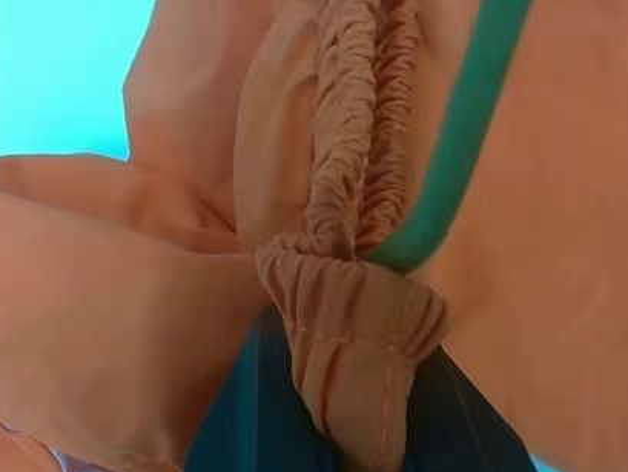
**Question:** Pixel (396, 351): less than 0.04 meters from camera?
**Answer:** Nope

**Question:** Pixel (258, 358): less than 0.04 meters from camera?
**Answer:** Nope

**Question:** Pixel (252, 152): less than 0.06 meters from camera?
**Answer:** Nope

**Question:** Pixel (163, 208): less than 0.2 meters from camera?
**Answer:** Yep

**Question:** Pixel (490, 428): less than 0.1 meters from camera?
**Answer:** Yep

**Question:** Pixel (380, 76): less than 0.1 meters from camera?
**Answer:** Yep

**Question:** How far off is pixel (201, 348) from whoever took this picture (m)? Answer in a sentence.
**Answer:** From the viewpoint of this photo, pixel (201, 348) is 0.088 meters away.

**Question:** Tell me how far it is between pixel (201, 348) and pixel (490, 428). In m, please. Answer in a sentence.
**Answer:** The straight-line distance between pixel (201, 348) and pixel (490, 428) is 0.042 meters.

